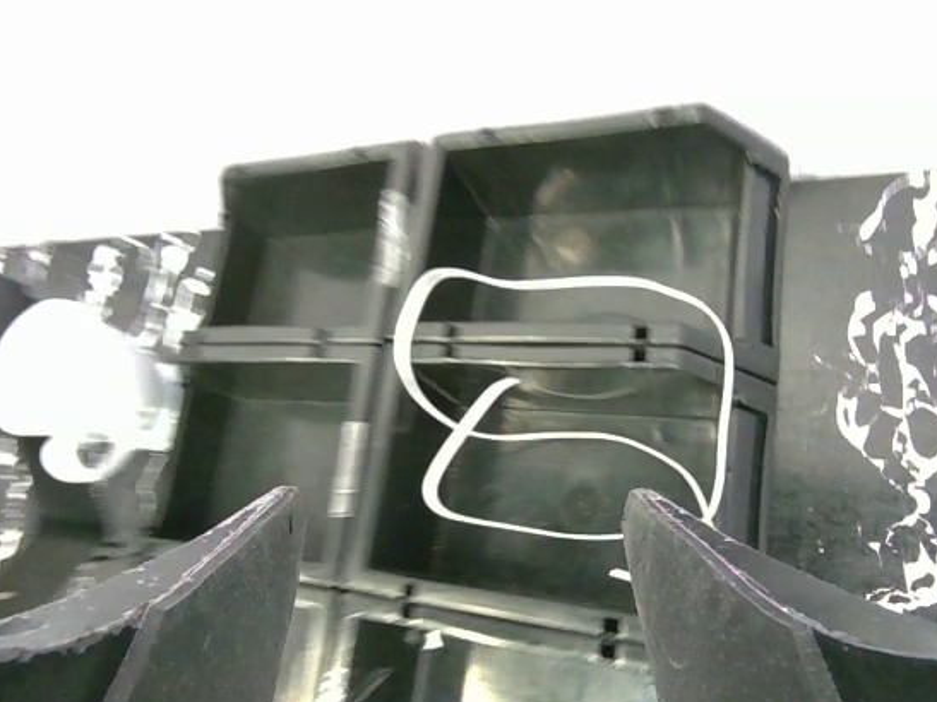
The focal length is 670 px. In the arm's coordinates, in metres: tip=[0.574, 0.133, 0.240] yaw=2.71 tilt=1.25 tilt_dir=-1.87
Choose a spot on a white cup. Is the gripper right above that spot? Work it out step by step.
White cup: at (71, 380)
Spot straight below the gripper: (626, 593)
Gap right in the picture ≈ -0.301 m
Gap up in the picture ≈ 0.129 m
Picture right, in the arm's axes = (cos(yaw), sin(yaw)) = (cos(2.71), sin(2.71)) = (-0.908, 0.418)
Picture up, in the arm's axes = (-sin(yaw), cos(yaw)) = (-0.418, -0.908)
Move = gap right * picture right + gap up * picture up = -0.301 * (-0.908, 0.418) + 0.129 * (-0.418, -0.908) = (0.219, -0.243) m
Goal = tip + move = (0.574, 0.133) + (0.219, -0.243) = (0.793, -0.110) m
Distance to move = sqrt(0.219^2 + (-0.243)^2) = 0.327 m
Lined up (within 0.02 m)? 0.327 >= 0.02, so no
